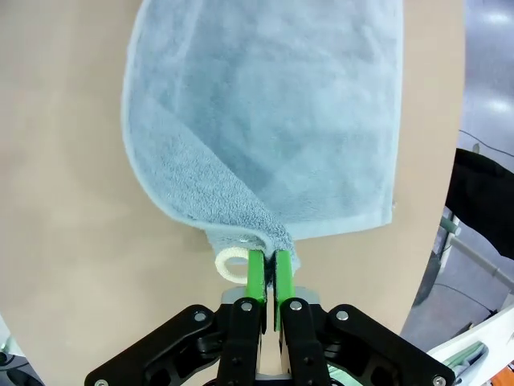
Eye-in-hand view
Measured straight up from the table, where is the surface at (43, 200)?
Its height is 0.0cm.
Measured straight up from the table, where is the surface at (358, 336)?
Its height is 19.1cm.
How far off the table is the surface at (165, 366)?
It's 18.6cm up.
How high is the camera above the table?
The camera is at 24.9cm.
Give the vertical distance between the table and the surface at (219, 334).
Its height is 17.4cm.
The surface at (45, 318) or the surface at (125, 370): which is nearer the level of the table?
The surface at (45, 318) is lower.
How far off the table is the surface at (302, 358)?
It's 19.6cm up.
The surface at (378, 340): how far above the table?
Its height is 19.6cm.
